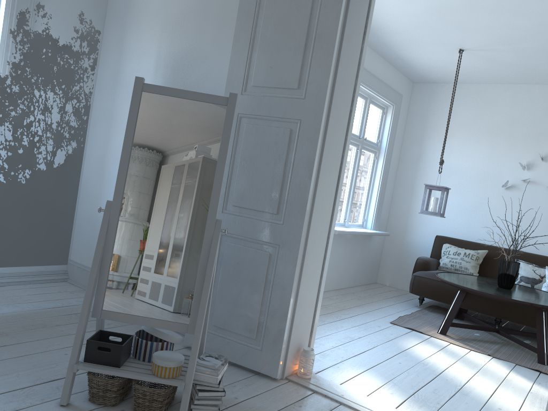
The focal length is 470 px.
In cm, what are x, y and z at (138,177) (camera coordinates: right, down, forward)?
(-63, -17, 222)

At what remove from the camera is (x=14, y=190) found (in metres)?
3.10

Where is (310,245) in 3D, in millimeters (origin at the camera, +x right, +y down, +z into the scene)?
(208, 180, 2738)

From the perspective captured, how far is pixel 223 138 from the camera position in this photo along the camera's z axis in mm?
2220

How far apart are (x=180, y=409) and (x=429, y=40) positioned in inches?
168

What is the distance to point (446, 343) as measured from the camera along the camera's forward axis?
162 inches

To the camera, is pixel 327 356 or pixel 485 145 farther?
pixel 485 145

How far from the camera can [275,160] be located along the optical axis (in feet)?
8.94

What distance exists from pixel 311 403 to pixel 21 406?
1378mm

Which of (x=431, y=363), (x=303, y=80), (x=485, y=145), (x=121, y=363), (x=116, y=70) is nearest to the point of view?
(x=121, y=363)

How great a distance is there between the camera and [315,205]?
2.71 metres

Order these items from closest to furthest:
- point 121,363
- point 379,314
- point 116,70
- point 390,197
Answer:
point 121,363 → point 116,70 → point 379,314 → point 390,197

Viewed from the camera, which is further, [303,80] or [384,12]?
[384,12]

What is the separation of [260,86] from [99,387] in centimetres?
180

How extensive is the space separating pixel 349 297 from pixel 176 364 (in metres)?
3.51

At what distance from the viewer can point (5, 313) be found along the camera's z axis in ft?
10.0

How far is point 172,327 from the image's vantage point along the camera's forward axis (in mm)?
2190

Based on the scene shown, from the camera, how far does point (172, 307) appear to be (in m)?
2.20

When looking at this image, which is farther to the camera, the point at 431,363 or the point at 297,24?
the point at 431,363

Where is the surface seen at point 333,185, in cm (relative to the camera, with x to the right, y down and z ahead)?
(36, -17, 284)

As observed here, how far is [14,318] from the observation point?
2.98 meters

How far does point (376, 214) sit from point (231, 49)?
373 centimetres

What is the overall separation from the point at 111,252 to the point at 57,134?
1488 mm
